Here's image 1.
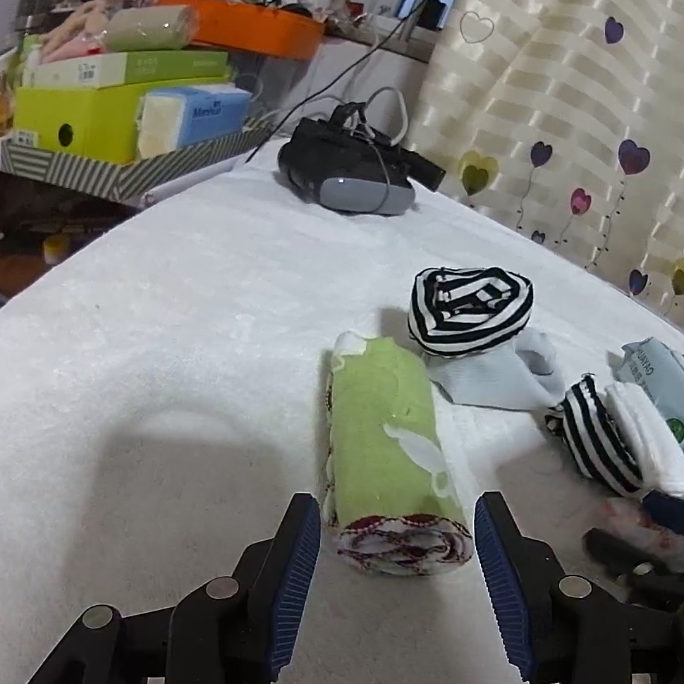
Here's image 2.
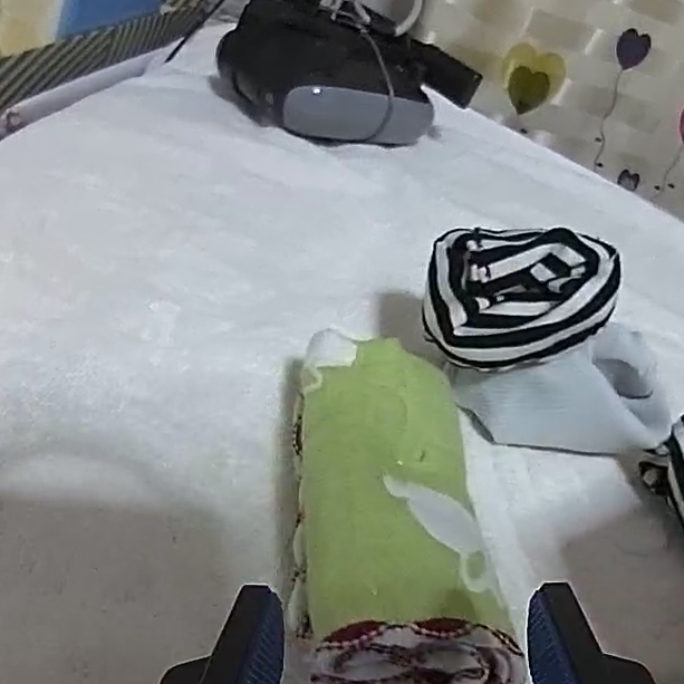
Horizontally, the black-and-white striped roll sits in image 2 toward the right.
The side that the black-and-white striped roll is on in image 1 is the right.
